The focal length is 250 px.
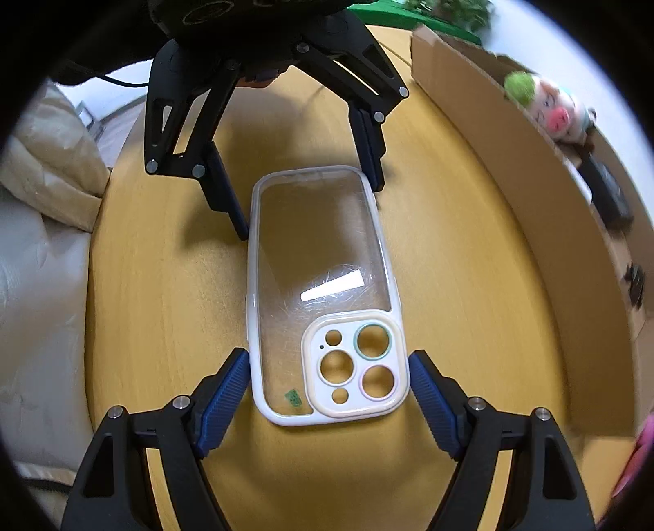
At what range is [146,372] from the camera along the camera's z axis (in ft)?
0.466

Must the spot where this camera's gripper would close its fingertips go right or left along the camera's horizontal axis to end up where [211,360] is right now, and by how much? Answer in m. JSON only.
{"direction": "left", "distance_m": 0.079}

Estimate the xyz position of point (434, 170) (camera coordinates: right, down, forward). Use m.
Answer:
(0.102, -0.107, 0.209)

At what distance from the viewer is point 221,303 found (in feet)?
0.538

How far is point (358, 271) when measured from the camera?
0.546 feet

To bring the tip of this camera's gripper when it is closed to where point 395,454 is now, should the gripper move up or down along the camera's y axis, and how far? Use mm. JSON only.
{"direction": "down", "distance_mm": 75}

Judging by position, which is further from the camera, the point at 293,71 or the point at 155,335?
the point at 293,71

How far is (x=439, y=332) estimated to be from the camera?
0.522 ft

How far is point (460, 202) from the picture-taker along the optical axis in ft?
0.646

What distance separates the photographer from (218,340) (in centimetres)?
15.5

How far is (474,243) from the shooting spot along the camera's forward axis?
0.183 m

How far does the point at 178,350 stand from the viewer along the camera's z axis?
0.494 feet

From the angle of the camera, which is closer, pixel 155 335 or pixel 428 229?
pixel 155 335

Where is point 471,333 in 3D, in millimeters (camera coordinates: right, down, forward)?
(104, 38, 159)

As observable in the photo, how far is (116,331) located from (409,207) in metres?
0.264

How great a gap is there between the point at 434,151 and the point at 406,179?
0.062 m

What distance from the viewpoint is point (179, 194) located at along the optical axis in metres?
0.193

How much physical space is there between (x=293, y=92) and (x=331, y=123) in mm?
91

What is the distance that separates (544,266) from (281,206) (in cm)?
23.2

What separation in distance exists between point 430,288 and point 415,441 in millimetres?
107

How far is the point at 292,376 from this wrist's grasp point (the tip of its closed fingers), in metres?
0.035

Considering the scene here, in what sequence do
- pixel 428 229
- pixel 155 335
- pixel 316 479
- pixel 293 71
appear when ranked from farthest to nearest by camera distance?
pixel 293 71 > pixel 428 229 > pixel 155 335 > pixel 316 479

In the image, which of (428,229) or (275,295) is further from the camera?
(428,229)

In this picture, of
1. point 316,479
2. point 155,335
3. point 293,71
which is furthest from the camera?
point 293,71

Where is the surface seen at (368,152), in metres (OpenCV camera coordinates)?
(0.029, -0.096, 0.167)

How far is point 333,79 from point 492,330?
214mm

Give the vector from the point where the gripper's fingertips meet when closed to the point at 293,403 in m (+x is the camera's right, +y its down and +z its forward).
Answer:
(-0.022, 0.037, 0.010)
